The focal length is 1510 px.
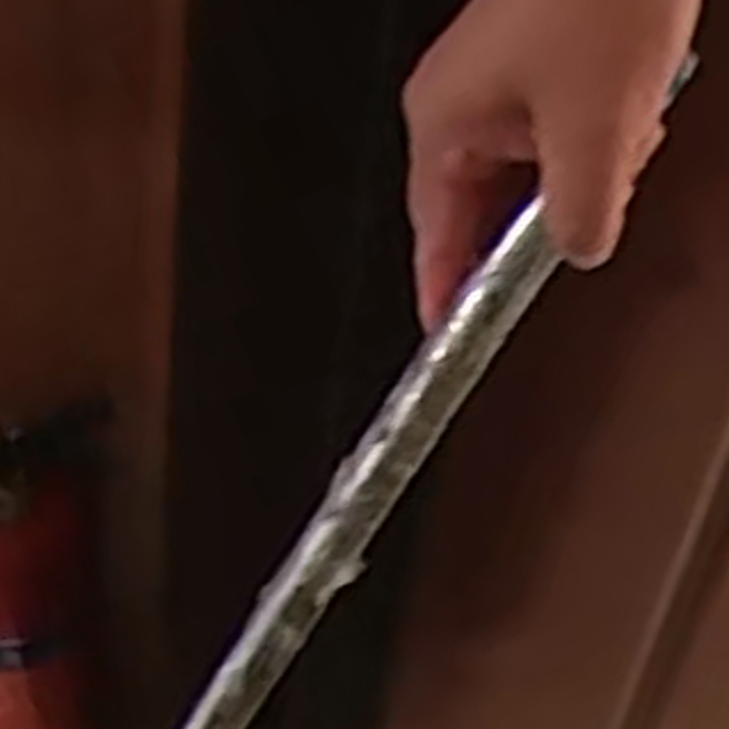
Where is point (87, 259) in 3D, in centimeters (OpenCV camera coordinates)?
(-26.8, -10.1, 145.0)

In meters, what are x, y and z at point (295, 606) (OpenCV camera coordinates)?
(-0.024, 0.085, 0.525)

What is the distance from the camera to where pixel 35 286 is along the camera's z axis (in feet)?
4.74

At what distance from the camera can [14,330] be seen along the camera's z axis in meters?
1.48

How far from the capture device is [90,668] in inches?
47.91

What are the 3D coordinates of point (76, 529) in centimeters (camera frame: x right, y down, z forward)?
(-21.7, 12.4, 111.8)

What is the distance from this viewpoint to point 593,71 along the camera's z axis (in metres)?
0.43

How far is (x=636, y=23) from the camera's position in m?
0.43

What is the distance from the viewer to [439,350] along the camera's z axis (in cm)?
49.0

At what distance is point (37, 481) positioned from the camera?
3.545 feet

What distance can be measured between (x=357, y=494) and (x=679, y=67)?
0.557 feet

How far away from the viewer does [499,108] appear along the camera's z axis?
1.457ft

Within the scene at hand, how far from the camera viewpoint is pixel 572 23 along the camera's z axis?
0.43 m
